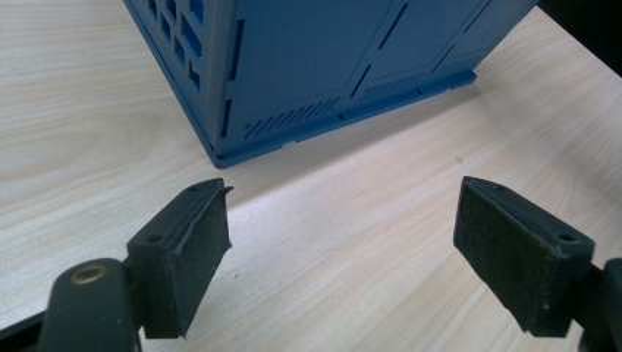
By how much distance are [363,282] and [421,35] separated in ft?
0.44

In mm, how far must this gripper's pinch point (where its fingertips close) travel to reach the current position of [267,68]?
58

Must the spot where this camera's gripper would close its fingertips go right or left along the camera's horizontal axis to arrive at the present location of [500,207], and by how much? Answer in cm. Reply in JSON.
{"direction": "right", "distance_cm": 3.7}

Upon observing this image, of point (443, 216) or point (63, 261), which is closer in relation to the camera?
point (63, 261)

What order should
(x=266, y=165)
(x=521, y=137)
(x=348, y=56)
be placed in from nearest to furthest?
1. (x=348, y=56)
2. (x=266, y=165)
3. (x=521, y=137)

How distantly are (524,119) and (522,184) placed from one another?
85 millimetres

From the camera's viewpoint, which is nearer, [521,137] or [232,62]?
[232,62]

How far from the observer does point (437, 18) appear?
16.4 centimetres

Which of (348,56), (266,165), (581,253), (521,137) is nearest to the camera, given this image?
(581,253)

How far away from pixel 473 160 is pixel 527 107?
125mm

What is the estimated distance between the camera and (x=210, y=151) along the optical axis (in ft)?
0.52

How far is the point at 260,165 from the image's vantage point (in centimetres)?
17.2

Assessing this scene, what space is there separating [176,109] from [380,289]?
0.14m

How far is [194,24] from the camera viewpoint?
116mm

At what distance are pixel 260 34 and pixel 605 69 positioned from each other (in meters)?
0.54

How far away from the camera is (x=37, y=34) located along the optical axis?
166mm

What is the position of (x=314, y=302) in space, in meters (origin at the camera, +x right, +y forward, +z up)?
(0.001, 0.144, -0.058)

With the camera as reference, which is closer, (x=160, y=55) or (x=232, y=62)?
(x=232, y=62)

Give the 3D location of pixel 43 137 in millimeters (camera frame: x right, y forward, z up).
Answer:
(-120, 141, 17)

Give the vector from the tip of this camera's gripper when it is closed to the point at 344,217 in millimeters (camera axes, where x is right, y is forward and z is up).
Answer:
(8, 59, -15)

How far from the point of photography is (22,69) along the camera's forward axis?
0.506 ft

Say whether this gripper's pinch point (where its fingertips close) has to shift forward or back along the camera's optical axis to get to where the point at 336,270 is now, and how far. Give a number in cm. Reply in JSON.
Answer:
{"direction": "forward", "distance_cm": 4.2}

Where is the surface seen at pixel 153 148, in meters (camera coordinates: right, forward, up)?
(-0.078, 0.156, 0.013)

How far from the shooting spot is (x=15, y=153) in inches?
5.29

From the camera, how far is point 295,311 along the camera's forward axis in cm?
14.0

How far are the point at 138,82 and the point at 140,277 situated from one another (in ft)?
0.47

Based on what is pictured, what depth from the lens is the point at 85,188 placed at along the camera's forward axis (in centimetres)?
13.7
